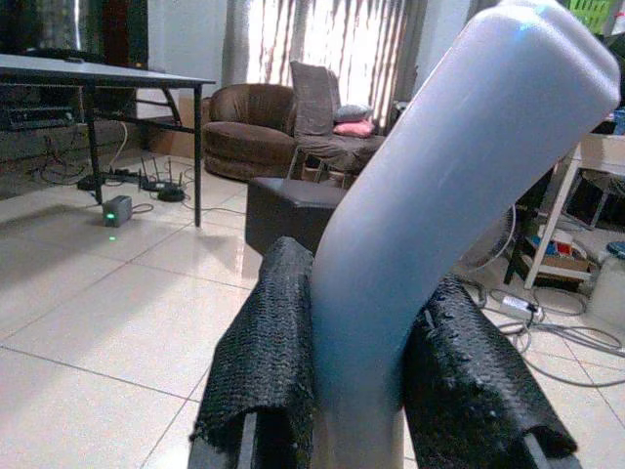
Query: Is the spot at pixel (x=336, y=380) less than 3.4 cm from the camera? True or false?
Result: False.
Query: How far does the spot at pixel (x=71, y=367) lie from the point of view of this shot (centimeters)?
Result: 89.7 cm from the camera.
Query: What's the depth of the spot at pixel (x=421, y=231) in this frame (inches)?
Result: The depth is 2.5 in.
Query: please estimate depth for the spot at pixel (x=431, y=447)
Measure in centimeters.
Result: It's about 6.4 cm away.
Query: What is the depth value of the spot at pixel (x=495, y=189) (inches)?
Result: Around 2.4 in.
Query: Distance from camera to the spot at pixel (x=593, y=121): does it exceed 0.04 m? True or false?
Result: True.
